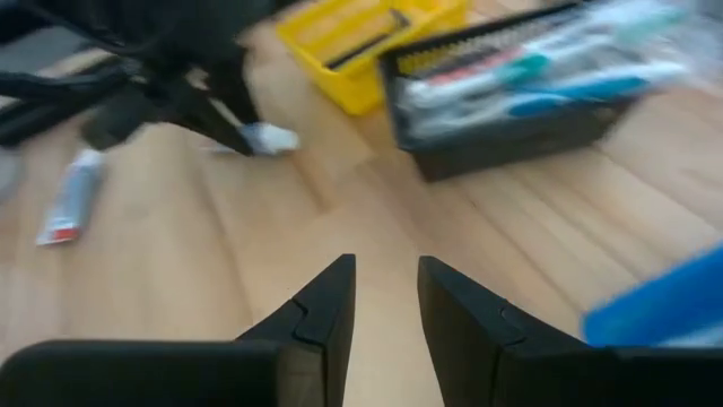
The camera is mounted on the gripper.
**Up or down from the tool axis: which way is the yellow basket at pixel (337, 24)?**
Go up.

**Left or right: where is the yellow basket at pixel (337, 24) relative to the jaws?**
That's left.

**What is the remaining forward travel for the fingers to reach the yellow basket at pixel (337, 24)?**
Roughly 311 mm ahead of the tips.

